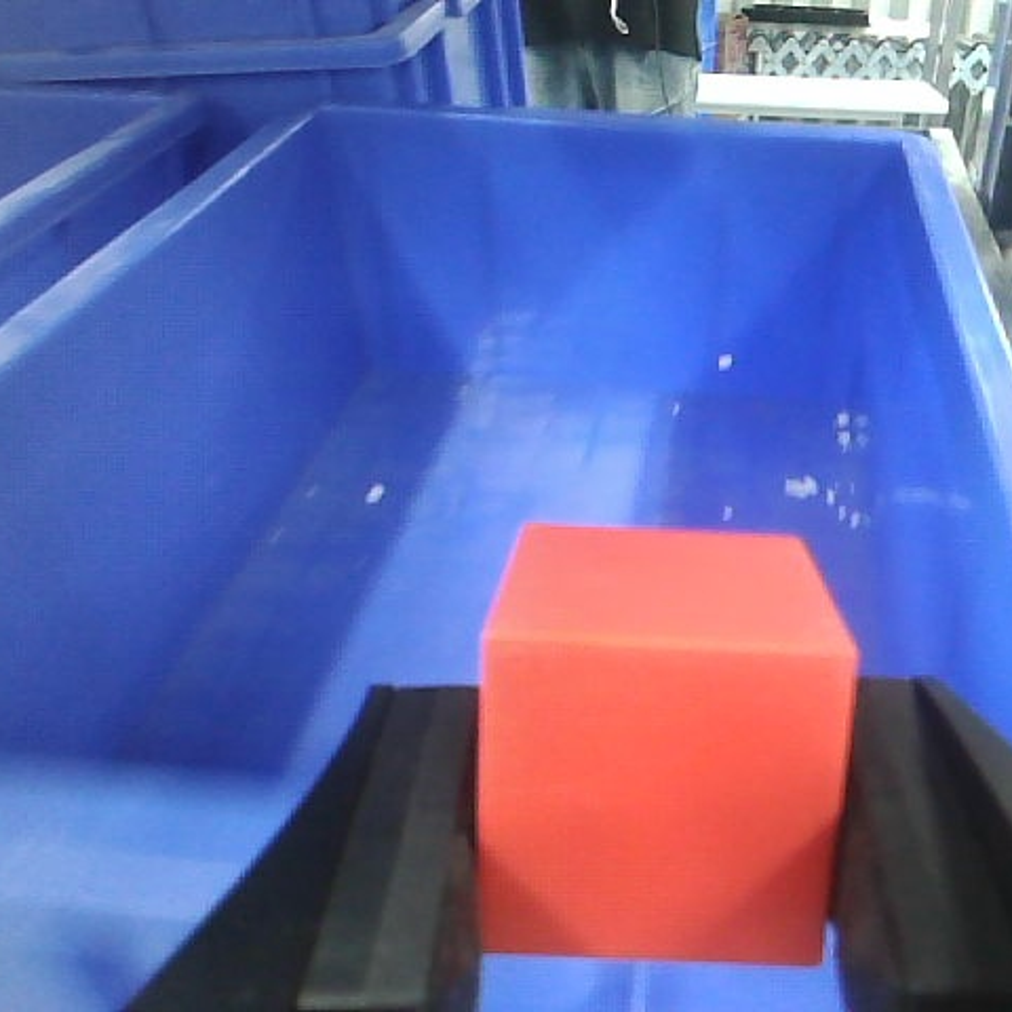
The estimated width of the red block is 3.5 centimeters.
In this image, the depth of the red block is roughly 9.6 centimeters.
